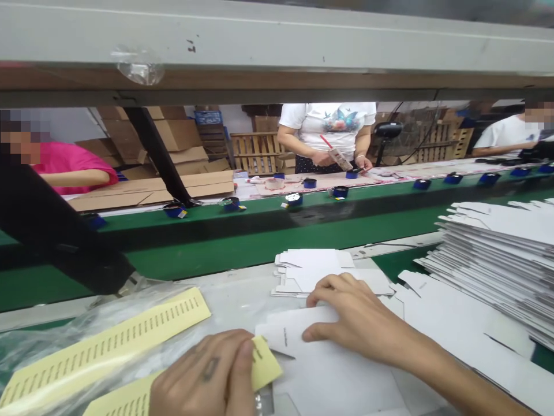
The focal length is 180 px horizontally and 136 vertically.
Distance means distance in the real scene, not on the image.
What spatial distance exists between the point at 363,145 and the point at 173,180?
3.203 feet

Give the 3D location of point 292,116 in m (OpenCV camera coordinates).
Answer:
(0.077, -0.581, 0.868)

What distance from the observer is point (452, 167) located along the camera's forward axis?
1017 millimetres

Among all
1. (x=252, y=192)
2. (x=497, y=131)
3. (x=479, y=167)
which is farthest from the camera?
(x=497, y=131)

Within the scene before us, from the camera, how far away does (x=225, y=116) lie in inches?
124.22

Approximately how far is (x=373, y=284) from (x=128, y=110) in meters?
0.77

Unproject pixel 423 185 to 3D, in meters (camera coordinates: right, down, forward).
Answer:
(0.641, -0.128, 0.757)

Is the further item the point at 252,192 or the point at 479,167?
the point at 479,167

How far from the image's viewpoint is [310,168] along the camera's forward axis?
102.6 centimetres

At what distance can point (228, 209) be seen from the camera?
67.1cm

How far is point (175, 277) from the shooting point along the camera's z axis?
38.8 centimetres

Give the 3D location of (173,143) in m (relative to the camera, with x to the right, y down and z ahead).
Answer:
(-1.110, -0.913, 2.031)

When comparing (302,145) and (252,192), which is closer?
(252,192)

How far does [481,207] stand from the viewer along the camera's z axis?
31.0 centimetres

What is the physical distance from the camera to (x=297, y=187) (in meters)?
0.82

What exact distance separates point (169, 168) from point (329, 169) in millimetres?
772

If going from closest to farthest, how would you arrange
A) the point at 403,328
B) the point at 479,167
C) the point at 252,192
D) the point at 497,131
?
the point at 403,328, the point at 252,192, the point at 479,167, the point at 497,131

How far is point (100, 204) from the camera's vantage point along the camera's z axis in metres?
0.77

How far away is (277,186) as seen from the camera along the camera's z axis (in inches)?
32.05

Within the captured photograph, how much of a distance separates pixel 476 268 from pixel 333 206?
0.42m

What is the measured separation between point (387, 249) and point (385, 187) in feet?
1.62

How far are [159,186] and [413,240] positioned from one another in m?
1.08

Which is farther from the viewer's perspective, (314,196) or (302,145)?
(302,145)
